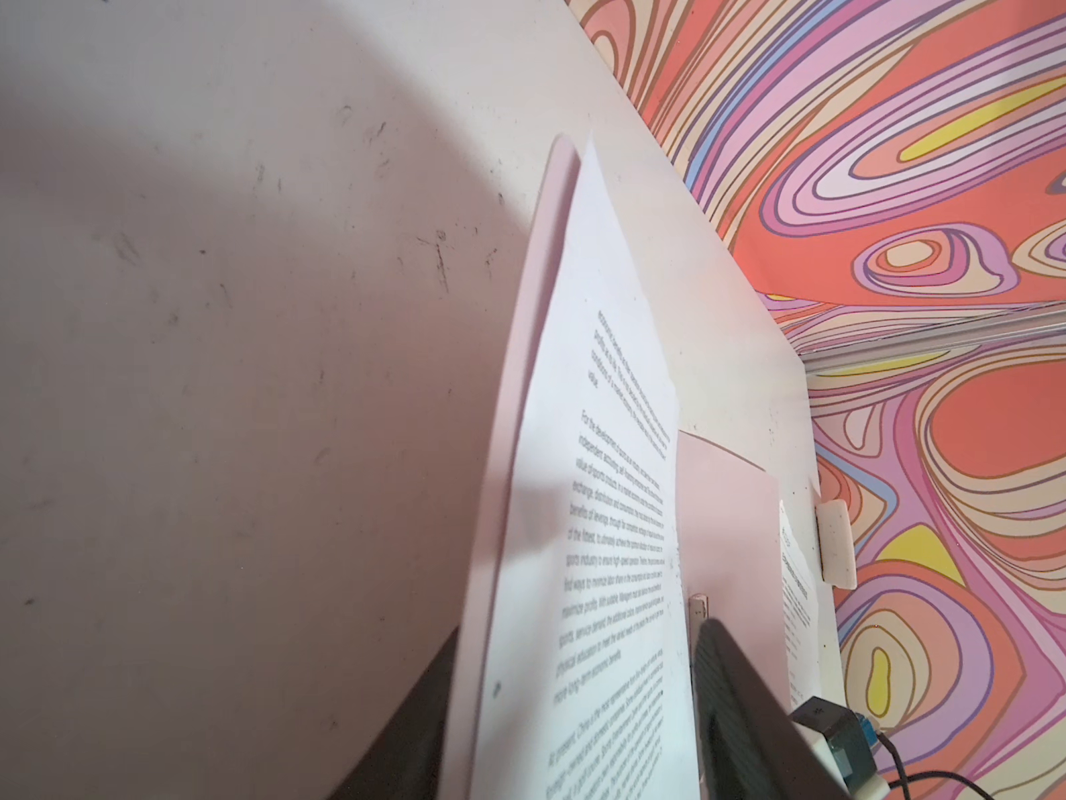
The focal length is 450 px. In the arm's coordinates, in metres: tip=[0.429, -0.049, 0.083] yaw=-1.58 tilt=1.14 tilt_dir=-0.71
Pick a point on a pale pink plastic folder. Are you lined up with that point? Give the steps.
Pale pink plastic folder: pixel (455, 781)
Spot straight below the gripper: (385, 624)
Gap right in the image ≈ -0.037 m, after correcting for the viewing angle (in raw pixels, the point is right of the landing spot)
Gap up in the image ≈ -0.007 m
Image right, in the arm's axes = (cos(yaw), sin(yaw)) = (cos(-1.58), sin(-1.58)) = (-0.009, -1.000)
Image up, in the arm's axes = (-sin(yaw), cos(yaw)) = (1.000, -0.009)
Move = gap right · image right + gap up · image up = -0.037 · (-0.009, -1.000) + (-0.007) · (1.000, -0.009) = (-0.007, 0.037) m
Goal = tip + move = (0.429, -0.049) + (-0.007, 0.037) = (0.422, -0.012) m
Length of the move = √((-0.007)² + 0.037²) = 0.038 m
Lined up (within 0.02 m)? 0.038 ≥ 0.02, so no
